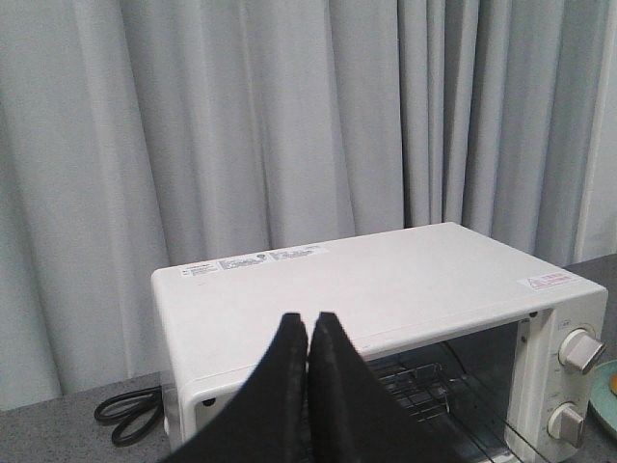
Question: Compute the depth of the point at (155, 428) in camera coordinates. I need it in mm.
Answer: 534

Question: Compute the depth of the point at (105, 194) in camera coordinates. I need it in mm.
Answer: 548

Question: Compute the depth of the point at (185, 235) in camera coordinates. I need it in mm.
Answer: 643

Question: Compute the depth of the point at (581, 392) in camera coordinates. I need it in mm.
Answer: 423

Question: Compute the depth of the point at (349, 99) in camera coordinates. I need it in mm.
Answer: 691

